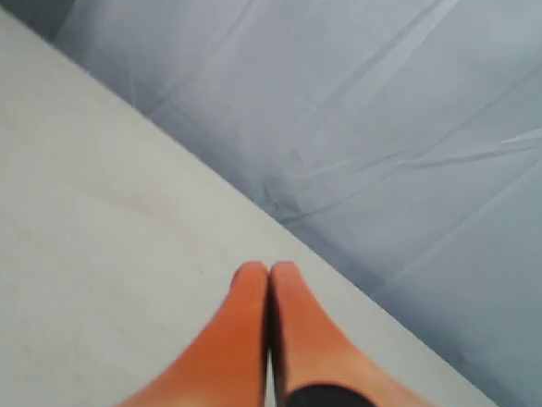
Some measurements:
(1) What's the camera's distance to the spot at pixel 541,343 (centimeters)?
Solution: I'd say 86.2cm.
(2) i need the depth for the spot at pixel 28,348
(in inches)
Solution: Depth: 12.0in.
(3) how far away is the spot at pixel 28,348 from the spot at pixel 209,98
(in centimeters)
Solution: It's about 48.9cm.
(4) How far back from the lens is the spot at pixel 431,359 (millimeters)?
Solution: That's 783mm.
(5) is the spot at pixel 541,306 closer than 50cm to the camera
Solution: no
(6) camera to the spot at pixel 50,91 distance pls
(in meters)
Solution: About 0.529m from the camera.
